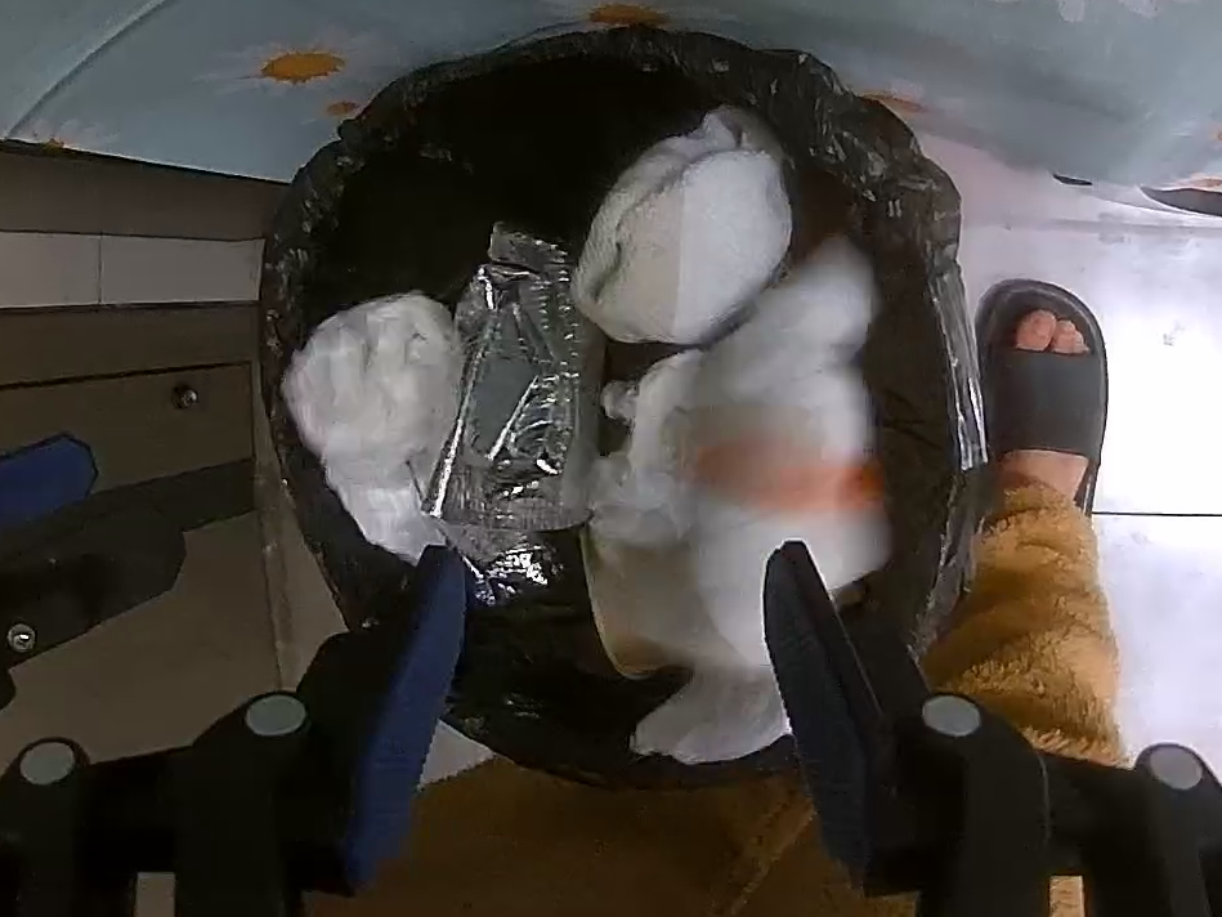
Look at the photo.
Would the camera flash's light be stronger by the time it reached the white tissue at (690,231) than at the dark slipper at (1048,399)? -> yes
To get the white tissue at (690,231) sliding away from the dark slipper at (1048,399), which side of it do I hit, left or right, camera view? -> right
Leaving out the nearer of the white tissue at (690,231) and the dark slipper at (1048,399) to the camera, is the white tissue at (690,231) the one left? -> no
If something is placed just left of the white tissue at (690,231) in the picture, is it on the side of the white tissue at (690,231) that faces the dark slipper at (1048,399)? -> no
